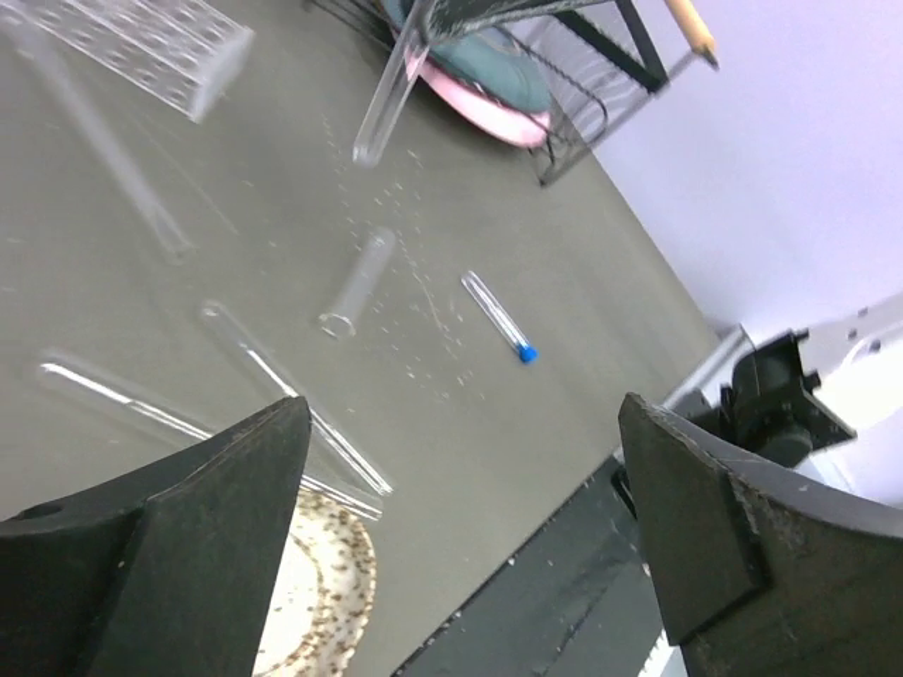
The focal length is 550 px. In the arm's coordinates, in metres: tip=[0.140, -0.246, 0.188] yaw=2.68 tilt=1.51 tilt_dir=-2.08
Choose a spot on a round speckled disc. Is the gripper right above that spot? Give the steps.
Round speckled disc: at (320, 605)
Where the gripper would land: (254, 549)
Error right in the image ≈ 0.037 m
Error up in the image ≈ -0.022 m
Image right, in the arm's axes = (cos(yaw), sin(yaw)) = (cos(2.68), sin(2.68)) = (-0.895, 0.445)
Image up, in the arm's axes = (-sin(yaw), cos(yaw)) = (-0.445, -0.895)
Move = error right × image right + error up × image up = 0.037 × (-0.895, 0.445) + (-0.022) × (-0.445, -0.895) = (-0.023, 0.036) m
New position = tip + move = (0.140, -0.246) + (-0.023, 0.036) = (0.117, -0.210) m
Distance to move = √((-0.023)² + 0.036²) = 0.043 m
Lined up (within 0.02 m)? 0.043 ≥ 0.02, so no
